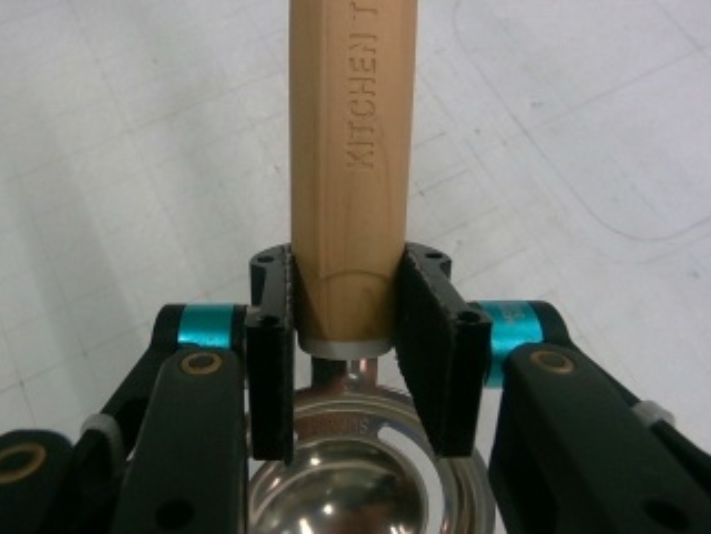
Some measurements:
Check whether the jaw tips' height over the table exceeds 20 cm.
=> no
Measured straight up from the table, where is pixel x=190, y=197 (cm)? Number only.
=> 0.0
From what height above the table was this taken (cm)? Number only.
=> 17.6
